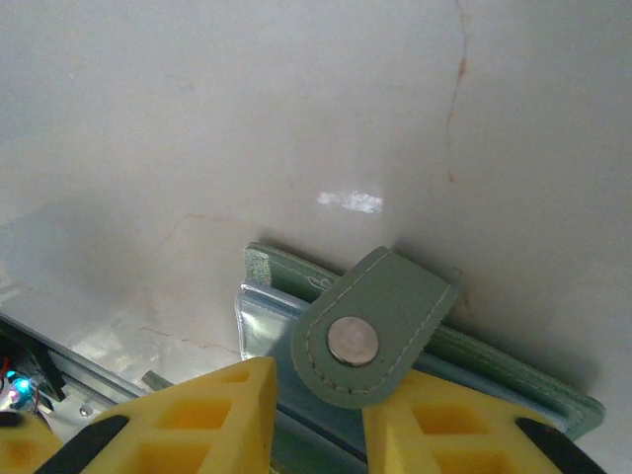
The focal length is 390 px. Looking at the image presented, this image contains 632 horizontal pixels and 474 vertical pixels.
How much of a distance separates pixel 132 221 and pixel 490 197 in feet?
0.454

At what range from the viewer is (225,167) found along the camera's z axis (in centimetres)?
12.0

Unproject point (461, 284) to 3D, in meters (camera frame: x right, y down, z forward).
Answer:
(0.038, 0.012, 0.099)

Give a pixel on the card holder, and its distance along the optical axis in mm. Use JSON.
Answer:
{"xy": [287, 272], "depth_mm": 114}

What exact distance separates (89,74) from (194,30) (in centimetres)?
5.4

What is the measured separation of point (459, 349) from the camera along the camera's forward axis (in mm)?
97

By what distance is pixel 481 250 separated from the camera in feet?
0.301

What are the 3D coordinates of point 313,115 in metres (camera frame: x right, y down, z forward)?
(0.000, -0.030, 0.097)

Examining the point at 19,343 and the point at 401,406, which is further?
the point at 19,343

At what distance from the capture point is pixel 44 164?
176 mm

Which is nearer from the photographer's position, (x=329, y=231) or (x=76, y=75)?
(x=329, y=231)

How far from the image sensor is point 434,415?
0.234 feet

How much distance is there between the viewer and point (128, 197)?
0.155 metres

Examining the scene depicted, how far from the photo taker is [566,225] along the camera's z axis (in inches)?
3.14

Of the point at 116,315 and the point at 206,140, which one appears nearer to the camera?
the point at 206,140

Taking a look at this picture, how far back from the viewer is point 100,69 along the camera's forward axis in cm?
12.7

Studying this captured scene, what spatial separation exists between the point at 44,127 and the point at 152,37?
0.085 metres

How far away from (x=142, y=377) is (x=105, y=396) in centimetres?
10.1
